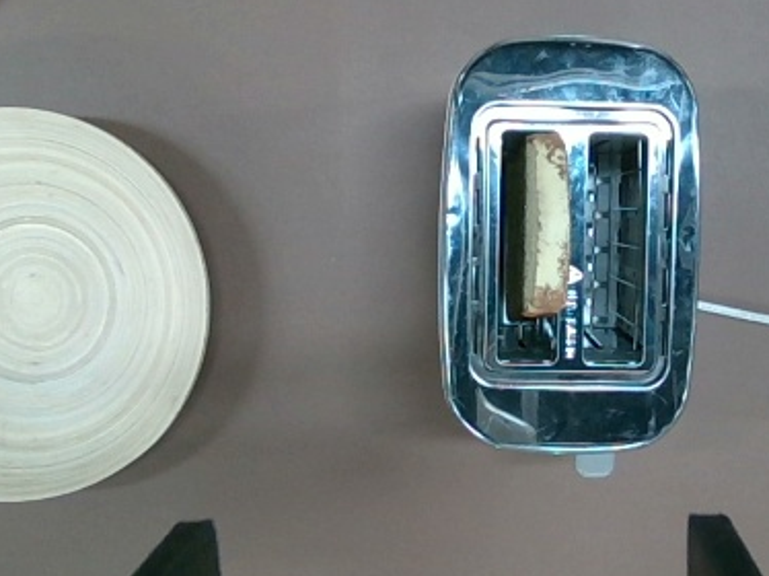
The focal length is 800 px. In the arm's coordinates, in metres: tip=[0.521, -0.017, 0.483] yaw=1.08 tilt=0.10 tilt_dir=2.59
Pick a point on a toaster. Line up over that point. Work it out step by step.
Toaster: at (568, 245)
Going straight down, the gripper lands at: (480, 331)
Offset right in the image ≈ 0.050 m
Offset up in the image ≈ 0.052 m
Image right, in the arm's axes = (cos(yaw), sin(yaw)) = (cos(1.08), sin(1.08)) = (0.471, 0.882)
Image up, in the arm's axes = (-sin(yaw), cos(yaw)) = (-0.882, 0.471)
Move = offset right × image right + offset up × image up = 0.050 × (0.471, 0.882) + 0.052 × (-0.882, 0.471) = (-0.022, 0.069) m
Goal = tip + move = (0.521, -0.017) + (-0.022, 0.069) = (0.499, 0.052) m
Length of the move = √((-0.022)² + 0.069²) = 0.072 m
Lined up already (within 0.02 m)? 0.072 ≥ 0.02, so no
